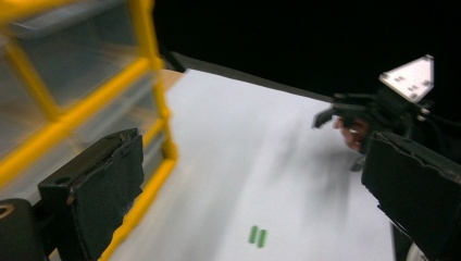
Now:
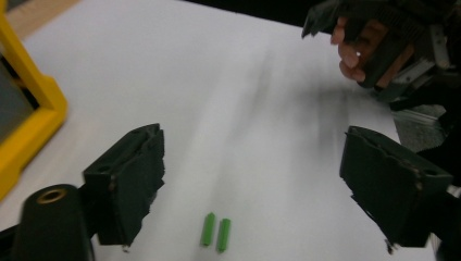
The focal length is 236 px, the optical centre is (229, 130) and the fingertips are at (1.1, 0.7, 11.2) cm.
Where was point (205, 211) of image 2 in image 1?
[251, 224]
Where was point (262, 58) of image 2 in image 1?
[292, 126]
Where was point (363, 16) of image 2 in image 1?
[351, 116]
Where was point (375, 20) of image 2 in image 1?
[359, 118]
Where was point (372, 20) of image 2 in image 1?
[357, 118]
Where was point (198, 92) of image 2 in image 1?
[250, 150]
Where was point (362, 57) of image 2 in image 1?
[358, 134]
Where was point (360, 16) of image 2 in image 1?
[349, 116]
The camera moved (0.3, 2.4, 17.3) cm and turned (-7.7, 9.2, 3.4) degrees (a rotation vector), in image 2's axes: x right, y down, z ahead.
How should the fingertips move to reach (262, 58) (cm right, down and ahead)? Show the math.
In image 1: (292, 126)
Lens distortion: small
Without the rotation = (292, 126) rotated by (7.7, -9.2, -3.4) degrees = (252, 92)
Disparity in y = 92 - 58 = 34 px
Pixels from centre = 92 - 130 = -38 px
Depth = (focal length * move down - pixels from centre * move ahead) / disparity = (236 * 2.4 - (-38) * 17.3) / 34 = (566.4 - (-657.4)) / 34 = 1223.8 / 34 = 36.0 cm
Right of the camera = (x - centre x) * depth / focal length = (262 - 229) * 36.0 / 236 = 5.0 cm
Down from the camera = (y - centre y) * depth / focal length = (58 - 130) * 36.0 / 236 = -11.0 cm
From the fingertips = (right, down, depth) - fingertips = (5.0, -11.0, 36.0) - (1.1, 0.7, 11.2) = (3.9, -11.7, 24.8) cm
Is that point where the fingertips would close? no
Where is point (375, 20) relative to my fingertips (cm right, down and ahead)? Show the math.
In image 1: (359, 118)
Lens distortion: small
Without the rotation = (359, 118) rotated by (7.7, -9.2, -3.4) degrees = (313, 81)
Disparity in x = 313 - 375 = -62 px
Pixels from centre = 313 - 229 = 84 px
Depth = (focal length * move right - pixels from centre * move ahead) / disparity = (236 * 0.3 - 84 * 17.3) / (-62) = (70.8 - 1453.2) / (-62) = -1382.4 / (-62) = 22.3 cm
Right of the camera: about 14.0 cm
Down from the camera: about -10.5 cm
From the fingertips = (right, down, depth) - fingertips = (14.0, -10.5, 22.3) - (1.1, 0.7, 11.2) = (12.9, -11.2, 11.1) cm
Is that point where the fingertips would close? no
